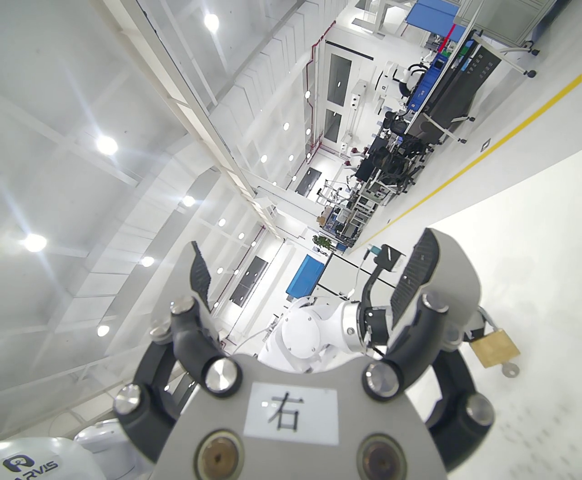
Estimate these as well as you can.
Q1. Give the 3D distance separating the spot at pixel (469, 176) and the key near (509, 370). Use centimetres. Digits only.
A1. 247.3

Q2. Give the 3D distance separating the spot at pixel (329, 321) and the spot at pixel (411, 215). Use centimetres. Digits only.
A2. 349.3

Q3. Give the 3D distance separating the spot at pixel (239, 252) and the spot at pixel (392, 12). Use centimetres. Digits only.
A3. 736.8

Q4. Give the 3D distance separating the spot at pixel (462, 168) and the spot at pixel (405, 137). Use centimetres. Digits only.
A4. 196.4

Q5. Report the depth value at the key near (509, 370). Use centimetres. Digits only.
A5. 24.4

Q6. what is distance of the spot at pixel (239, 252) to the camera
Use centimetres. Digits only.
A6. 679.6

